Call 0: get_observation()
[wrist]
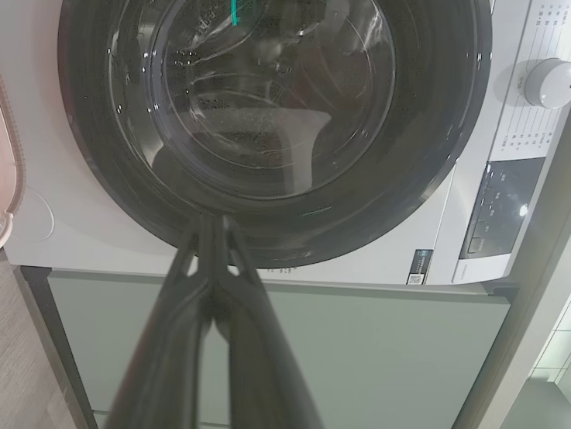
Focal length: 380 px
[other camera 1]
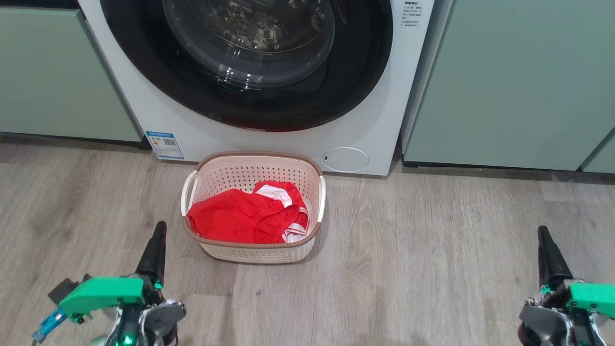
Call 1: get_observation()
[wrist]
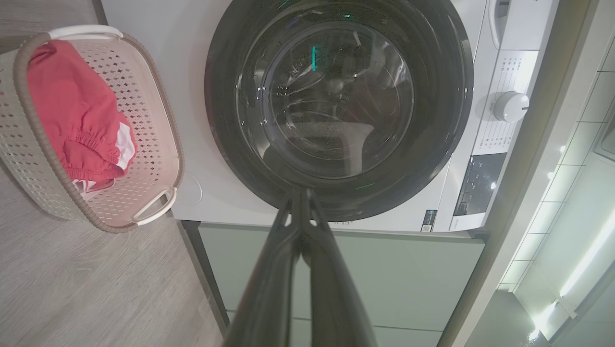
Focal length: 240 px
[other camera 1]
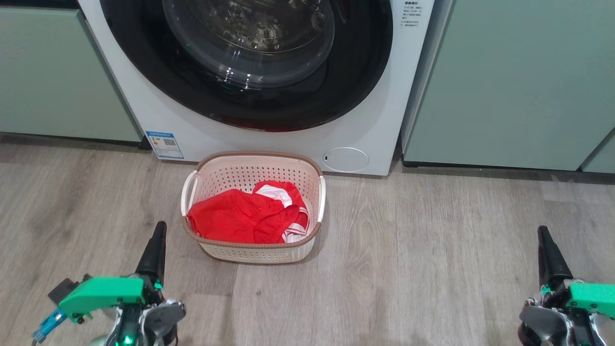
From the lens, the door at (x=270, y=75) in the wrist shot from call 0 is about 0.50 m away.
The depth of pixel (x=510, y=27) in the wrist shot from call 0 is 0.47 m.
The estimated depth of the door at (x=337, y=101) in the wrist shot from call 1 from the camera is 0.50 m.
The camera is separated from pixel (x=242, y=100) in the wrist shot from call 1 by 0.47 m.
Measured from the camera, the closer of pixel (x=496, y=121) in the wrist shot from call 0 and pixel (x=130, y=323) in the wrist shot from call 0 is pixel (x=496, y=121) in the wrist shot from call 0.
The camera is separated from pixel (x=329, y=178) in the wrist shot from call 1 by 0.54 m.
